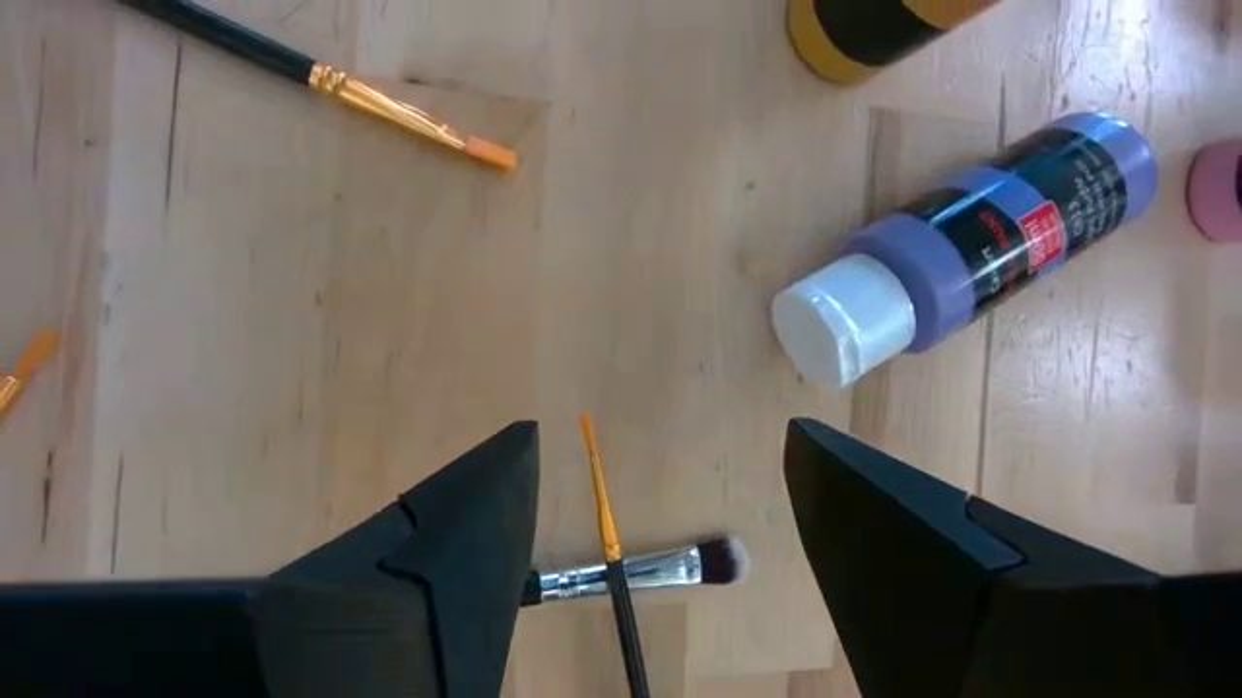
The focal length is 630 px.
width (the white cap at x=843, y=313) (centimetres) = 3
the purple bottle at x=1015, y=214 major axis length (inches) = 4
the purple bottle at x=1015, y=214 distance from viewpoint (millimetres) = 144
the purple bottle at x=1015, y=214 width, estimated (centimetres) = 3
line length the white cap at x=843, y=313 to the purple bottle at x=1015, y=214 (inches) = 2
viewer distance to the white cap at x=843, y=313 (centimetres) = 14
